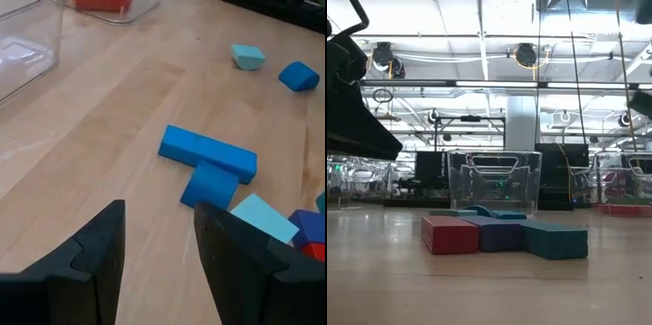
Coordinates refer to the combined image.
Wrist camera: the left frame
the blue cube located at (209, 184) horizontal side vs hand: Right.
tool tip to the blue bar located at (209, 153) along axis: 117 mm.
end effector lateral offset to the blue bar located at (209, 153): Right: 49 mm.
